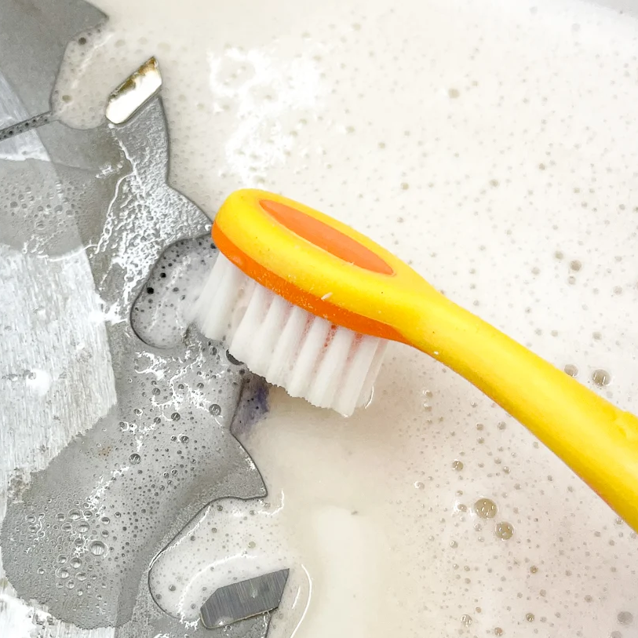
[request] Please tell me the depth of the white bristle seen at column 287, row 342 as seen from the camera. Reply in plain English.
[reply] The distance from the camera to the white bristle seen at column 287, row 342 is 14.3 cm.
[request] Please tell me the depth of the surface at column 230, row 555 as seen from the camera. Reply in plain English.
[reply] The distance from the camera to the surface at column 230, row 555 is 15.0 cm.
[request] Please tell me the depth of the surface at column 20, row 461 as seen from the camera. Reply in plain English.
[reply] The distance from the camera to the surface at column 20, row 461 is 15.1 cm.
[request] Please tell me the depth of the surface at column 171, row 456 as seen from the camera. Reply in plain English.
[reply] The distance from the camera to the surface at column 171, row 456 is 15.1 cm.
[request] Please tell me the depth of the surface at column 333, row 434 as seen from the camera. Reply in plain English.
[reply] The distance from the camera to the surface at column 333, row 434 is 15.2 cm.
